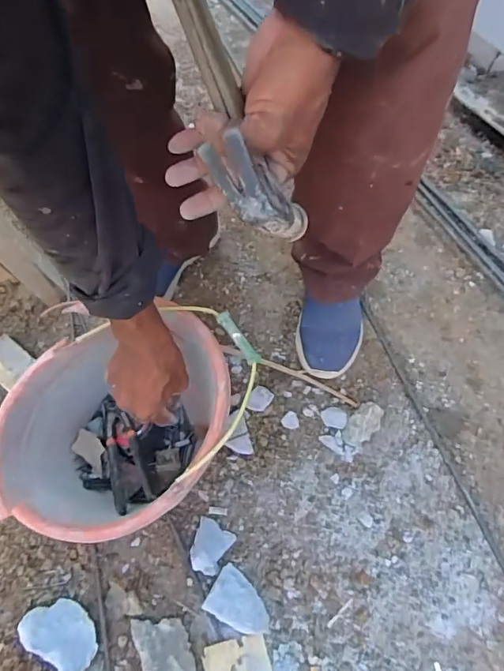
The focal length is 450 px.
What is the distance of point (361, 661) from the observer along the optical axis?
0.582 m

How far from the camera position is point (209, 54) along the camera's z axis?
35.3cm

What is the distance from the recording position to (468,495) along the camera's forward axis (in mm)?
663

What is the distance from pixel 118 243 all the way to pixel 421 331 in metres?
0.589

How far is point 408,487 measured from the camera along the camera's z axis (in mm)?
680

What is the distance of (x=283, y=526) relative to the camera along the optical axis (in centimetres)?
66.2

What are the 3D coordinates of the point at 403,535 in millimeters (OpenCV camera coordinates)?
(218, 288, 646)

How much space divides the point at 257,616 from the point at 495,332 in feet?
1.996

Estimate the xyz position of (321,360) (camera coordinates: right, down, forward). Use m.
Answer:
(0.114, 0.041, 0.738)

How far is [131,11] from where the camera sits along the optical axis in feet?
1.431

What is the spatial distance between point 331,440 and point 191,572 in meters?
0.286

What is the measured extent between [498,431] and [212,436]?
1.613ft

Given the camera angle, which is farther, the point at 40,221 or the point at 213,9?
the point at 213,9

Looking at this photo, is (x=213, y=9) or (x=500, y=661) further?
(x=213, y=9)

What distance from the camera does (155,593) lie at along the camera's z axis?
0.613 metres

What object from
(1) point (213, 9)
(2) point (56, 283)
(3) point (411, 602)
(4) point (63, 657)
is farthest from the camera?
(1) point (213, 9)

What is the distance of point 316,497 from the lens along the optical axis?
687 mm

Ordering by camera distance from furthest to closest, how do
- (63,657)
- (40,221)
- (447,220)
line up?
(447,220), (63,657), (40,221)

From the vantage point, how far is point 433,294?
0.842m

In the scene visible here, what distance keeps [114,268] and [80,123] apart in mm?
128

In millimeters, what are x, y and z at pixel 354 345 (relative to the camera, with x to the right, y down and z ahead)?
(173, 17, 758)

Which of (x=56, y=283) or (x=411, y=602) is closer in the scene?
(x=411, y=602)

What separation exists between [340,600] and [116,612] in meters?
0.303
